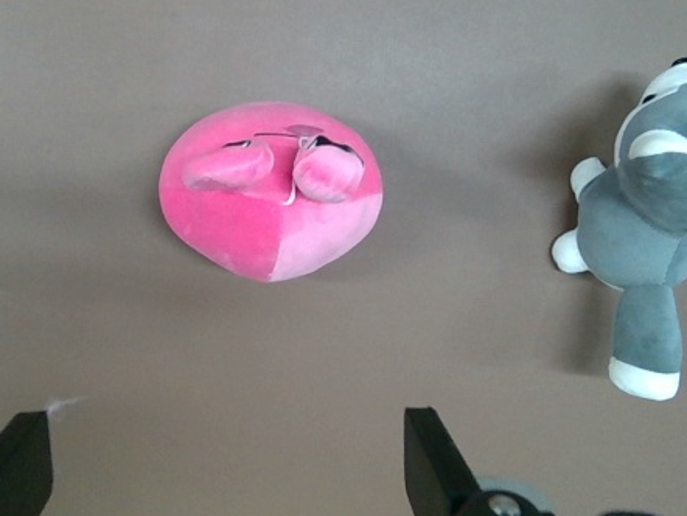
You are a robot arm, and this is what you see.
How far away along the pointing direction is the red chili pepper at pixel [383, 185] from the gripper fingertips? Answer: I can't spot any red chili pepper.
